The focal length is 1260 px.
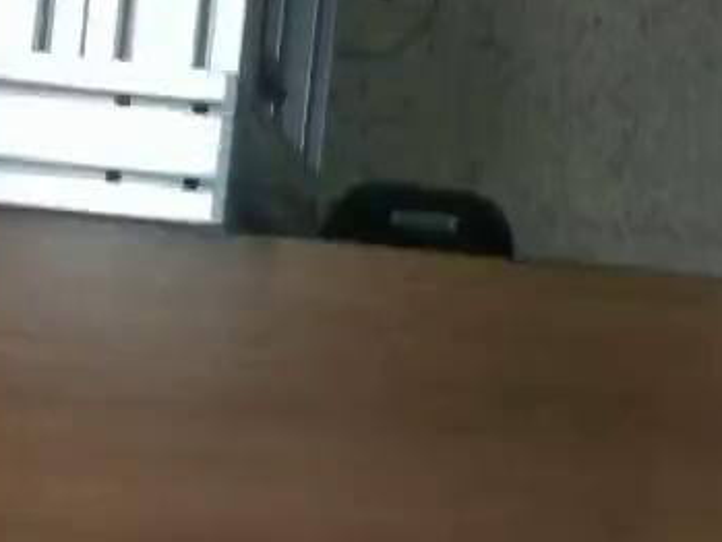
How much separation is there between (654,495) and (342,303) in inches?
6.07

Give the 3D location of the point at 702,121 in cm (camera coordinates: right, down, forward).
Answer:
(34.3, -15.1, 126.8)

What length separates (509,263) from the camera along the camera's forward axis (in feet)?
1.746

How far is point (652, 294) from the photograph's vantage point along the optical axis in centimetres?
53.1

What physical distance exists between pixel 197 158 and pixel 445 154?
2.679 ft

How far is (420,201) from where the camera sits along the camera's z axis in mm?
884

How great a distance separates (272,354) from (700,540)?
0.643 feet

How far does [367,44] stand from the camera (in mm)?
1268

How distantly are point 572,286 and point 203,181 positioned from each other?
16.4cm

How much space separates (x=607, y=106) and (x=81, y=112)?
0.878m

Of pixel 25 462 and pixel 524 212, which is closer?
pixel 25 462

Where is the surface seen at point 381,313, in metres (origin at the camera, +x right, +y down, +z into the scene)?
(0.009, 0.018, 0.534)

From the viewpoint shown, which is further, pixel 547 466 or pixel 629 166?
pixel 629 166

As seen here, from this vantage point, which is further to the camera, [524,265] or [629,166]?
[629,166]

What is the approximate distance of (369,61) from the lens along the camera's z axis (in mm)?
1268

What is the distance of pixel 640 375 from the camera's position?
533 mm

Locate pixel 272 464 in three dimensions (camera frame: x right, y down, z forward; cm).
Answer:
(-3.8, 8.2, 53.6)

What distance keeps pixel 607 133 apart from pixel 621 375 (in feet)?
2.529

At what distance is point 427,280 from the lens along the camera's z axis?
20.99 inches

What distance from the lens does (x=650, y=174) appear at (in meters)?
1.270

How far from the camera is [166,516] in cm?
53.8
